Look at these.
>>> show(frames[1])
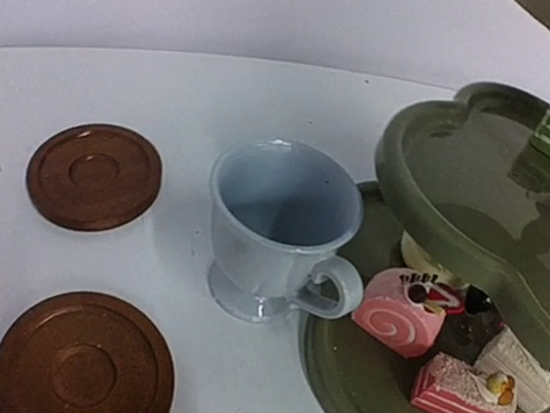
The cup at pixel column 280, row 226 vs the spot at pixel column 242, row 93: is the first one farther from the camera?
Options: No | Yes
No
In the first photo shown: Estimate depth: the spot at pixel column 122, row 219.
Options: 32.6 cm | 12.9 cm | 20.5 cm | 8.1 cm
32.6 cm
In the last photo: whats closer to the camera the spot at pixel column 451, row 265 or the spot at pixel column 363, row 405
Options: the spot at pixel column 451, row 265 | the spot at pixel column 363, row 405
the spot at pixel column 451, row 265
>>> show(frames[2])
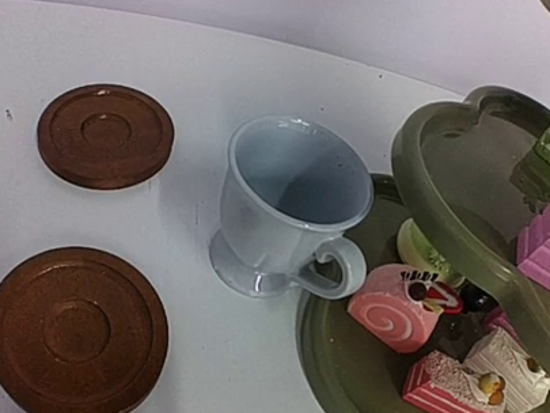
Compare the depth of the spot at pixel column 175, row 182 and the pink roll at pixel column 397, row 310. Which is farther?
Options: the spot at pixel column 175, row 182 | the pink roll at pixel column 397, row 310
the spot at pixel column 175, row 182
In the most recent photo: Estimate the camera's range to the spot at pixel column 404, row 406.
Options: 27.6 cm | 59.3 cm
27.6 cm
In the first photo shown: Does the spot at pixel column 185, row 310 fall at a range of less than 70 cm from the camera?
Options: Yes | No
Yes
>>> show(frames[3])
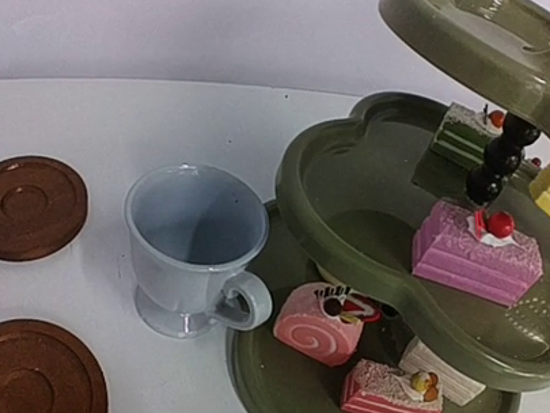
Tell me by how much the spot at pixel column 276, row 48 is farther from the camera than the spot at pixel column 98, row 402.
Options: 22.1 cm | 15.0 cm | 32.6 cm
32.6 cm
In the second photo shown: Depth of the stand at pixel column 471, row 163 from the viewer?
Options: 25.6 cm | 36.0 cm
25.6 cm
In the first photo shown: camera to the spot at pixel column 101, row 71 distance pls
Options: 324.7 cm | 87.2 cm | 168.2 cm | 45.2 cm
45.2 cm
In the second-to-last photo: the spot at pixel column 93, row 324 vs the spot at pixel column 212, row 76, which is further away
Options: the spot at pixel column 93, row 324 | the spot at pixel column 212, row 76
the spot at pixel column 212, row 76
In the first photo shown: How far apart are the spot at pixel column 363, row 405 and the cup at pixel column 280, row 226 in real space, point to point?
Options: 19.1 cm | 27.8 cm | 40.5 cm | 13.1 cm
13.1 cm
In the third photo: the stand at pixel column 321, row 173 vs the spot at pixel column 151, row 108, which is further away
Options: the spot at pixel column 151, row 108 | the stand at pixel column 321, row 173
the spot at pixel column 151, row 108
